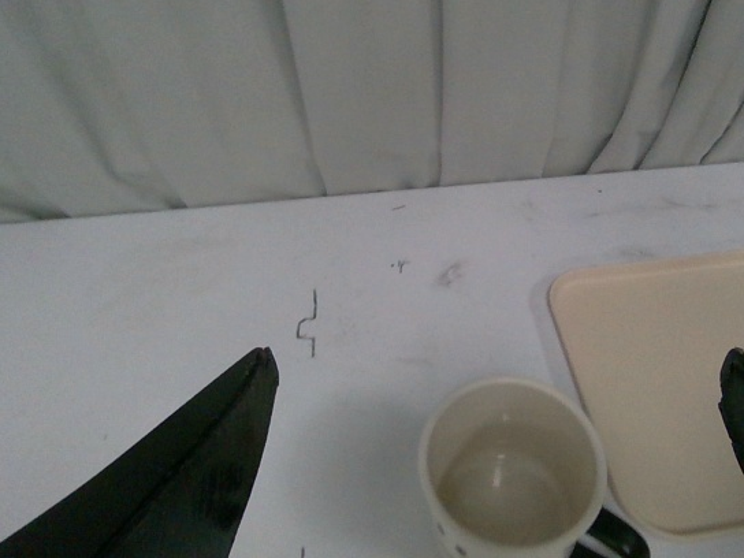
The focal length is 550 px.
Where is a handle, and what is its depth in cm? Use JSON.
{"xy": [609, 529], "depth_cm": 26.3}
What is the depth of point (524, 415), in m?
0.323
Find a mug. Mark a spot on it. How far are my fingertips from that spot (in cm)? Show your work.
Where the fingertips would meet: at (485, 352), depth ≈ 10.2 cm
Mug: at (512, 465), depth ≈ 35.9 cm
Forward = object depth − fingertip depth = 35.9 − 10.2 = 25.7 cm
Right of the fingertips ≈ 4.1 cm
Down from the fingertips ≈ 12.9 cm
Distance = √(forward² + right² + down²) = √(25.7² + 4.1² + 12.9²) = 29.0 cm
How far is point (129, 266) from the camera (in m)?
0.514
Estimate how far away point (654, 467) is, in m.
0.352
